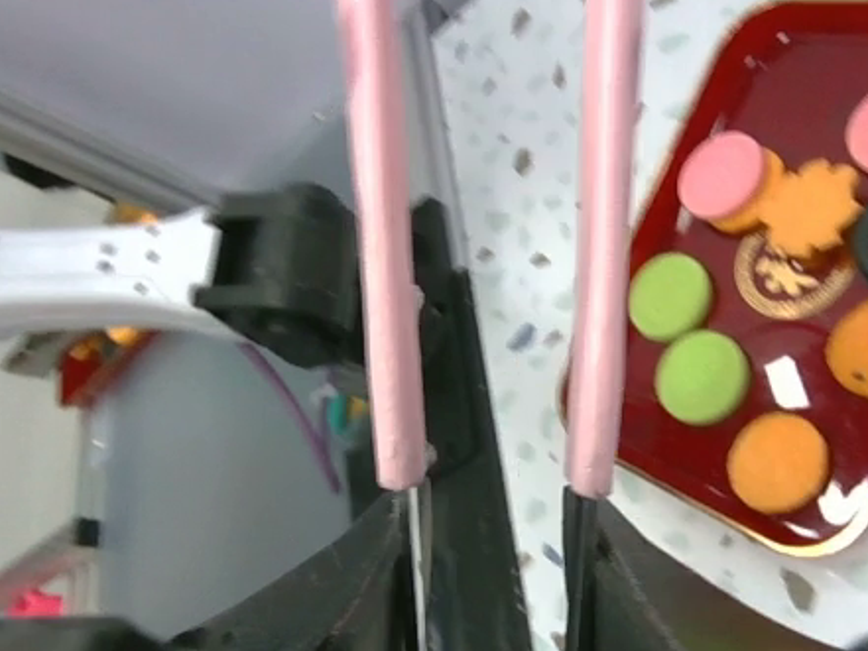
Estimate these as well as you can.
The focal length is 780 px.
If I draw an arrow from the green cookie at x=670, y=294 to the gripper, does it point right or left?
left
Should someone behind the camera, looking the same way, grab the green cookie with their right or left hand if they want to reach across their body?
left
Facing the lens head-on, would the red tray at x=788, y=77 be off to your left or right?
left
